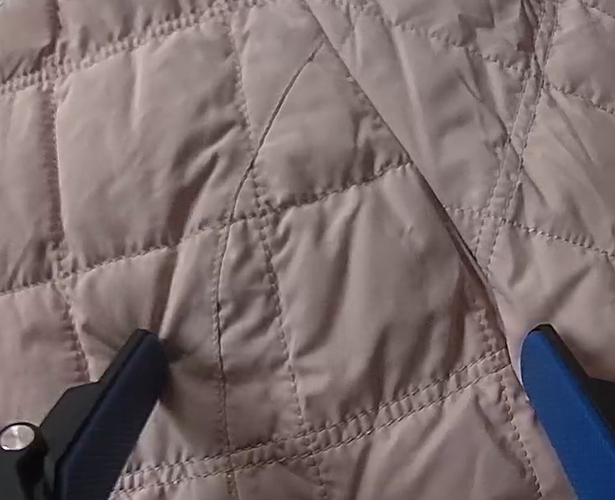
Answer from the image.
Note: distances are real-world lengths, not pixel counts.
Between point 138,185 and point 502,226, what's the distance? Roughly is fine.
91 mm.
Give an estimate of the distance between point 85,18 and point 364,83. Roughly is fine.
90 mm.
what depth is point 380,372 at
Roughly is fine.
112 mm.
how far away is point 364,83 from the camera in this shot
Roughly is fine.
127 mm.
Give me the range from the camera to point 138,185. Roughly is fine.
122 mm.
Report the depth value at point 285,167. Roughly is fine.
123 mm.
